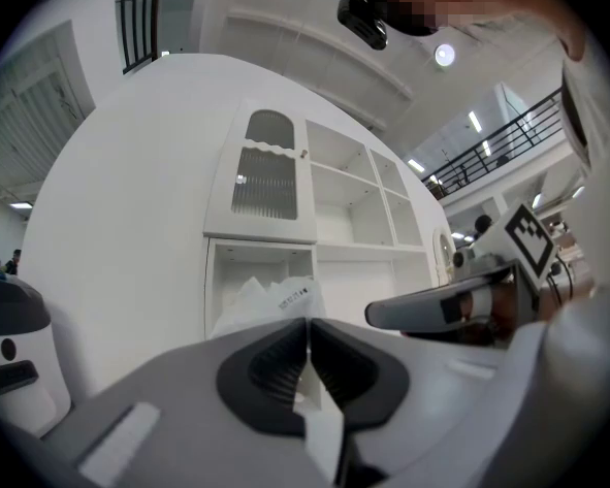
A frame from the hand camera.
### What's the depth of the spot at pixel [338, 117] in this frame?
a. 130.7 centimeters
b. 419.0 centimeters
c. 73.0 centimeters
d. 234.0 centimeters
a.

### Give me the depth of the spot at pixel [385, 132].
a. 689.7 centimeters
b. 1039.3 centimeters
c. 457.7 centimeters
c.

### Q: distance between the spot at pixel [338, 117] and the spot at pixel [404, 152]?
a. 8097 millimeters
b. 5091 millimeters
b.

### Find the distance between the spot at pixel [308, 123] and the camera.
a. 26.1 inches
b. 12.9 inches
a.

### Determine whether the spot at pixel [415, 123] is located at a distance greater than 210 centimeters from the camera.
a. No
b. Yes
b.

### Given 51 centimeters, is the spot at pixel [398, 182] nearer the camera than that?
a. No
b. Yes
a.

